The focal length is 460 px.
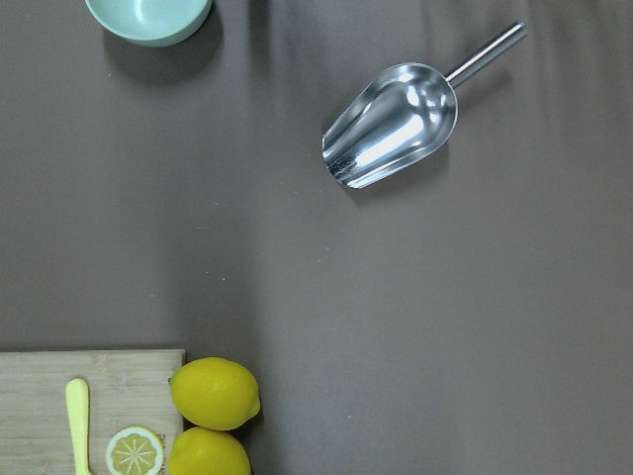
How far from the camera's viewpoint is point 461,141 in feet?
1.636

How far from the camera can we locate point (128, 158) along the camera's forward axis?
0.503m

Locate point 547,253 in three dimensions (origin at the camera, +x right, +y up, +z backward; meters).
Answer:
(0.246, -0.019, -0.490)

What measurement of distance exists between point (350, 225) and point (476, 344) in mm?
184

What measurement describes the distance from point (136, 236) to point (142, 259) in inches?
1.05

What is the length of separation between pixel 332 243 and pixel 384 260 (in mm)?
58

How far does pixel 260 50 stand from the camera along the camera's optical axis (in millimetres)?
509

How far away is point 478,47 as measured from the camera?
50.5cm

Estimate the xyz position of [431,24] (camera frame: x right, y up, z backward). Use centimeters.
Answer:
(12.7, 23.5, -50.8)

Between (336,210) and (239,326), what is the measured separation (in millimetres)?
162

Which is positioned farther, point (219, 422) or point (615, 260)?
point (615, 260)

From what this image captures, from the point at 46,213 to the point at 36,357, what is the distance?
154 mm

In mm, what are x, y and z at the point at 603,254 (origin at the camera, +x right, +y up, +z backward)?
(306, -20, -489)

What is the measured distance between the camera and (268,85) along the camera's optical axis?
506mm

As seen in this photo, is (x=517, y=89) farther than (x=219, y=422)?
Yes

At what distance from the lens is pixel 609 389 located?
18.88 inches

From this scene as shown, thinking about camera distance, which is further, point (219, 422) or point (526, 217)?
point (526, 217)

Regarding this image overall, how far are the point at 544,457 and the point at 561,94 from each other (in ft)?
1.275

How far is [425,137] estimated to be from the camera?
1.557 ft

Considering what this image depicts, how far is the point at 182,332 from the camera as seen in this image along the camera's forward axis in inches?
19.32

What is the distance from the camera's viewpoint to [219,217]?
19.60 inches
